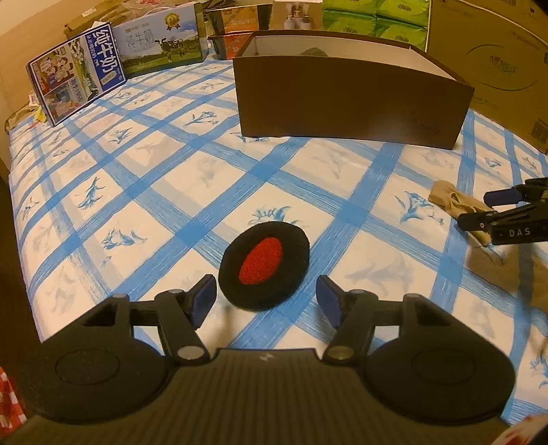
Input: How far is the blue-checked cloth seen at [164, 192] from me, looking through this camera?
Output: The camera is 28.7 centimetres from the blue-checked cloth seen at [164, 192].
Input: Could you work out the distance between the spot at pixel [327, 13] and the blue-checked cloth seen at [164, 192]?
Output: I'd say 55.8 centimetres.
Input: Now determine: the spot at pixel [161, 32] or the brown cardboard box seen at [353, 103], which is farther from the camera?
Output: Farther: the spot at pixel [161, 32]
